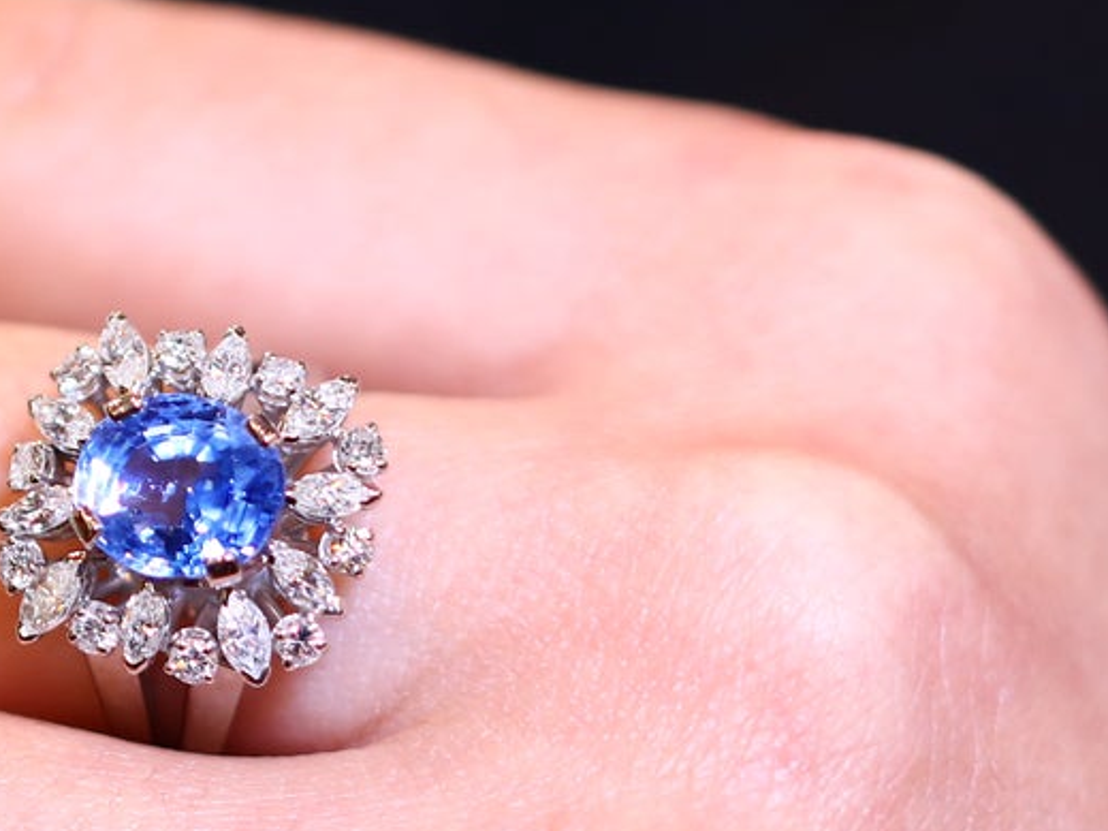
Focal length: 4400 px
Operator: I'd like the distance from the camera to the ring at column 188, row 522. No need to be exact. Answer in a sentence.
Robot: Looking through the camera, the ring at column 188, row 522 is about 19 centimeters away.
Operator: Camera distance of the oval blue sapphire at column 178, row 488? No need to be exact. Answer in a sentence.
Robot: The oval blue sapphire at column 178, row 488 has a depth from the camera of 19 centimeters.
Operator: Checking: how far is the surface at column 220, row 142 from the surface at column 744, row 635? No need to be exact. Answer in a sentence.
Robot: The Euclidean distance from the surface at column 220, row 142 to the surface at column 744, row 635 measures 4 centimeters.
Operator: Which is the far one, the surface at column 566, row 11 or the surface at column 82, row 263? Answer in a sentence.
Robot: From the camera's viewpoint, the farther of the surface at column 566, row 11 and the surface at column 82, row 263 is the surface at column 566, row 11.
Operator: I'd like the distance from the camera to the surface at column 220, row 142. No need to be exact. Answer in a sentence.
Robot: Along the camera's viewing axis, the surface at column 220, row 142 is 22 centimeters out.
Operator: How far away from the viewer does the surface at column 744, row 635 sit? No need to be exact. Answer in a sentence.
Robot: The camera is separated from the surface at column 744, row 635 by 20 centimeters.
